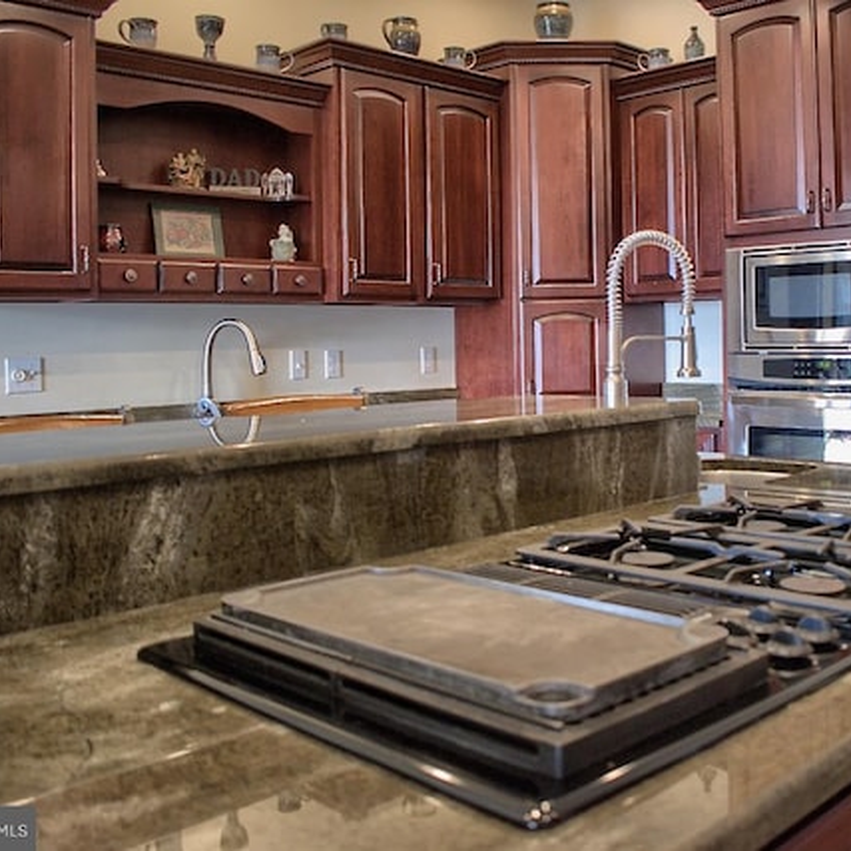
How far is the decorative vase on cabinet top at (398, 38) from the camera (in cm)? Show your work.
Edge pixels: (403, 15), (403, 53)
Real size ~ 15.7 cm
Size in pixels = 53 - 15 = 38 px
Focal length ~ 1080 px
Distance from the camera = focal length * real size / size in pixels = 1080 * 15.7 / 38 = 446.2 cm
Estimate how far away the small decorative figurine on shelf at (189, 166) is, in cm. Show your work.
Edge pixels: (193, 148), (193, 188)
Real size ~ 15.0 cm
Size in pixels = 188 - 148 = 40 px
Distance from the camera = focal length * real size / size in pixels = 1080 * 15.0 / 40 = 405.0 cm
